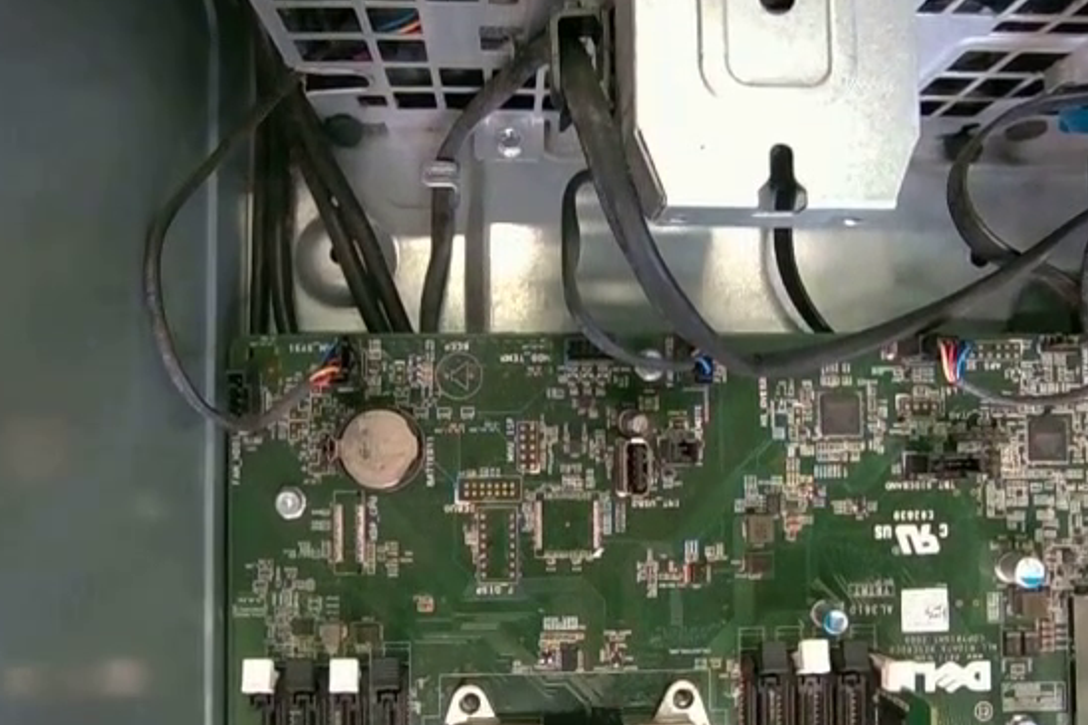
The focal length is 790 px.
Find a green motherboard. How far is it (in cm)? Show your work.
Location: (546, 523)
Endpoints: (229, 602), (1069, 614)
Size in pixels = sqrt((1069 - 229)**2 + (614 - 602)**2) = 840 px
True size ~ 22.5 cm
Depth = focal length * true size / size in pixels = 790 * 22.5 / 840 = 21.2 cm
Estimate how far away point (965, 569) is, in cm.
21.2
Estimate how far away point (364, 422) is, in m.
0.201
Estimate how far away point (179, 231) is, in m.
0.181
